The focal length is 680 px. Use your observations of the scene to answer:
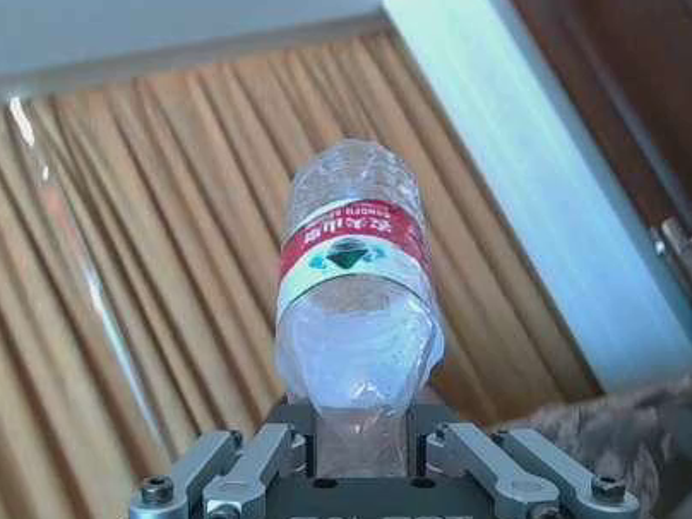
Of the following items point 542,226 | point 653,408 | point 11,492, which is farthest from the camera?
point 542,226

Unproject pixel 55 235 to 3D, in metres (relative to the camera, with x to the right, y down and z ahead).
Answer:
(-0.947, -0.078, 2.168)

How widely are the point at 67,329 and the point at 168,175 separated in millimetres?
695

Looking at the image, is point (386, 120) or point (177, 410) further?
point (386, 120)

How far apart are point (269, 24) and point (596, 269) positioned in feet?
4.781

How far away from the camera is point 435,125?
3041mm

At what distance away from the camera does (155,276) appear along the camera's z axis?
2.292 m

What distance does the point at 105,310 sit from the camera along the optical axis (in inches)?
84.66

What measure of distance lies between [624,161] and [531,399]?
1.106 metres

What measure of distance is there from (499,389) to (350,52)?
5.358ft

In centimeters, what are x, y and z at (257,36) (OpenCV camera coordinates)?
(-35.3, -88.7, 268.3)

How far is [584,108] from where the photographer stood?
2.114 metres

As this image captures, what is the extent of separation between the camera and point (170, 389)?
215.8 cm

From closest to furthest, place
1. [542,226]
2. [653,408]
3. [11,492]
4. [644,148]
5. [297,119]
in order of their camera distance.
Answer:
[653,408] < [11,492] < [644,148] < [542,226] < [297,119]

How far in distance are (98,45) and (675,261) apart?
74.33 inches

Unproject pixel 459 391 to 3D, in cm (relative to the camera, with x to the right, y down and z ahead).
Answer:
(44.2, 51.5, 264.3)

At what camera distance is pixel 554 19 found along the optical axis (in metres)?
2.162

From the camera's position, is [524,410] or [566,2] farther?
[524,410]

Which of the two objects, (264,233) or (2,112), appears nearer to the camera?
(2,112)

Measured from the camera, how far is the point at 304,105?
2.867 metres

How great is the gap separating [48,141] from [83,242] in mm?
390

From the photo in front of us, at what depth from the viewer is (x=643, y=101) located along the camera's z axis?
2.166 m

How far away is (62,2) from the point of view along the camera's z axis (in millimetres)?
1815
